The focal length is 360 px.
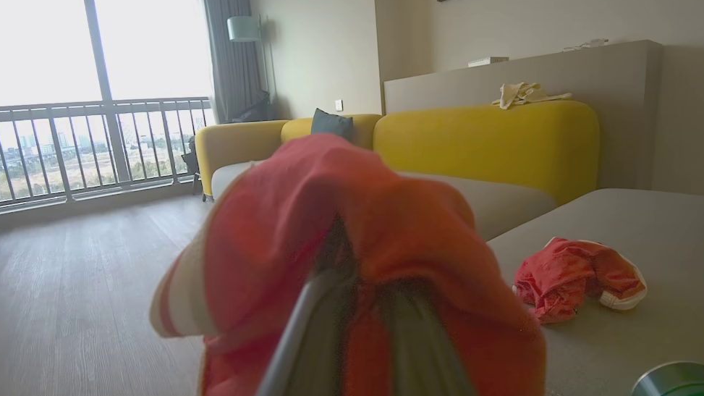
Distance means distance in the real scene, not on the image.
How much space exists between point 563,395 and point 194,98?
378.6 centimetres

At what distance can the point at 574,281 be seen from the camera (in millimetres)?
478

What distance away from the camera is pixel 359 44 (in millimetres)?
2460

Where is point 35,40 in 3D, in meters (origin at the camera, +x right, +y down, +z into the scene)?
(-2.501, -1.236, 2.787)

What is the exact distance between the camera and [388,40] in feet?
7.760

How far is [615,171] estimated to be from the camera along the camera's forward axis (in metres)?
1.318

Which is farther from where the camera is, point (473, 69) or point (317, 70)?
point (317, 70)

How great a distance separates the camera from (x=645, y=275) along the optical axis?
0.577 meters

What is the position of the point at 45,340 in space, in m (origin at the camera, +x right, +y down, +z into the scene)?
(-1.064, 0.496, 1.290)

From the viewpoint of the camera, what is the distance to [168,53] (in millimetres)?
3332

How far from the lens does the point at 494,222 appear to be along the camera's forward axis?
3.369ft

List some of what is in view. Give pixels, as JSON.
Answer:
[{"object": "garment", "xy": [417, 226]}]

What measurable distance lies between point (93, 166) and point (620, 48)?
3.828 m

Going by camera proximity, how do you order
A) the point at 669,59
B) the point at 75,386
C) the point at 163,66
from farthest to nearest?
the point at 163,66 > the point at 669,59 > the point at 75,386

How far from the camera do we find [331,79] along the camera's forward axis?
110.12 inches

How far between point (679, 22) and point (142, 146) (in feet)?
12.824

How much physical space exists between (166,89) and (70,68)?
724 millimetres

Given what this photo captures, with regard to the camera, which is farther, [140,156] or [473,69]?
[140,156]
